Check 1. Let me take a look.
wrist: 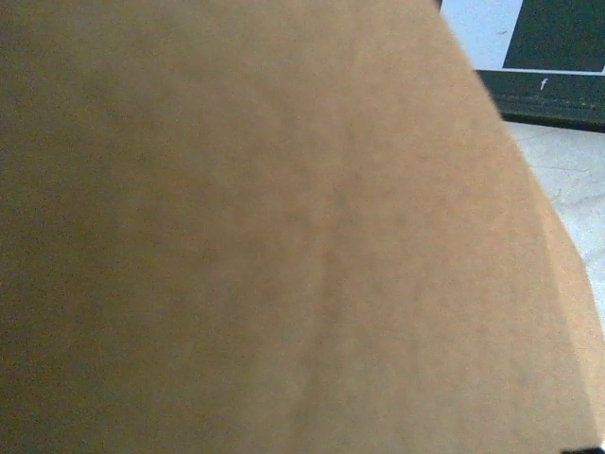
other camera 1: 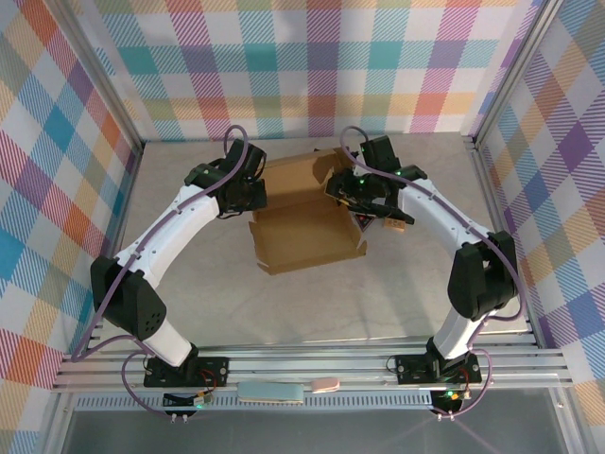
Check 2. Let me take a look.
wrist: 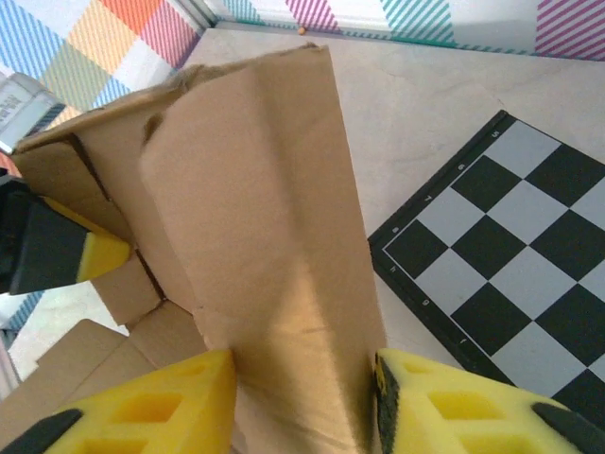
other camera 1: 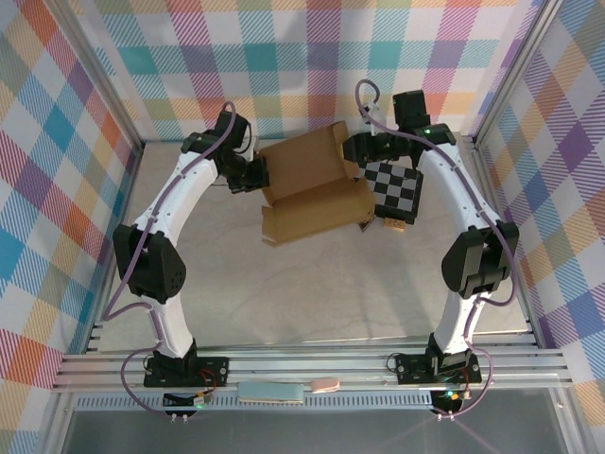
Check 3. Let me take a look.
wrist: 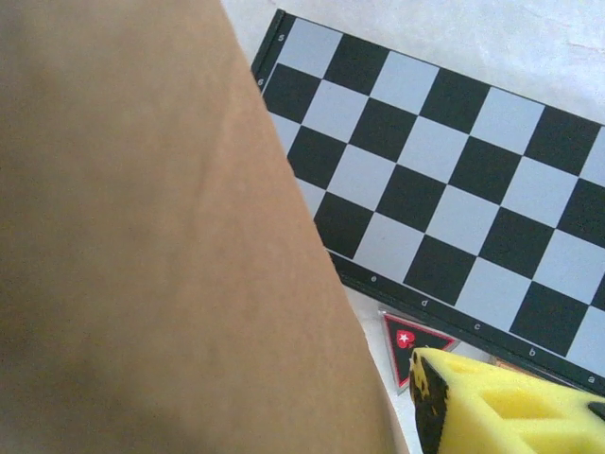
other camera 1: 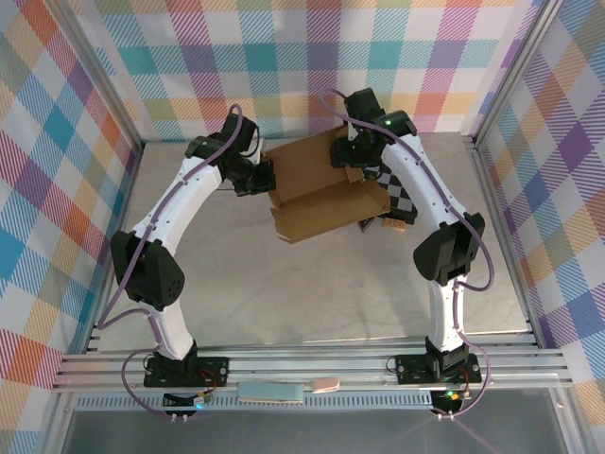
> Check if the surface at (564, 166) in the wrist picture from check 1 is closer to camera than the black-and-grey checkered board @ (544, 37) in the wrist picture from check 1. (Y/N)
N
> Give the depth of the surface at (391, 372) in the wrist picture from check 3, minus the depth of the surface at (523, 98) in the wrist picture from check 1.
5.2 inches
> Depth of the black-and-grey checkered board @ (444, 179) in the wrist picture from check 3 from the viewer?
10.6 inches
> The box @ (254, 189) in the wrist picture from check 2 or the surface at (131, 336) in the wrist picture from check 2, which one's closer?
The box @ (254, 189) in the wrist picture from check 2
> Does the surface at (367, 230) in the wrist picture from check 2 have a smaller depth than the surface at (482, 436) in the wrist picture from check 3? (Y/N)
N
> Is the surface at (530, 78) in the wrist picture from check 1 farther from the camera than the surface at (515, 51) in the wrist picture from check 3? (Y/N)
N
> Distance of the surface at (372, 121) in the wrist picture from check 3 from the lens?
11.1 inches
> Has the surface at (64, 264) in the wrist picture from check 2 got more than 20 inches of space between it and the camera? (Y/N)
N
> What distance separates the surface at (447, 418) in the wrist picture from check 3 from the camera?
2.7 inches
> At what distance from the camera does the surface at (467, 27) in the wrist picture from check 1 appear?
7.4 inches
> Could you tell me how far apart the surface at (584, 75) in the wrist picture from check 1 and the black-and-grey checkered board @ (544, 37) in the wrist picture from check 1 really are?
1.0 inches
